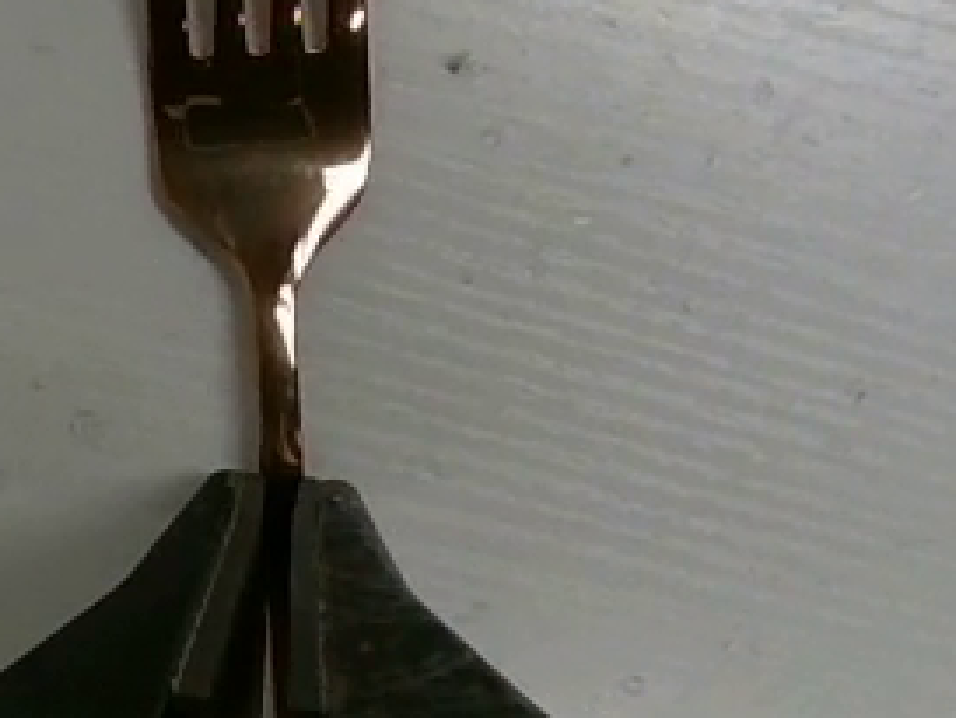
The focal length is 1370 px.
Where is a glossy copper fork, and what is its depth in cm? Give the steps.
Location: (260, 120)
Edge pixels: (147, 64), (364, 57)
Size in the image = √((364 - 147)² + (64 - 57)²) = 217 px
True size ≈ 2.3 cm
Depth = focal length · true size / size in the image = 1370 · 2.3 / 217 = 14.5 cm
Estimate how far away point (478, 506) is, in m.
0.153
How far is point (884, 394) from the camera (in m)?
0.158
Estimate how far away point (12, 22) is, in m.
0.142
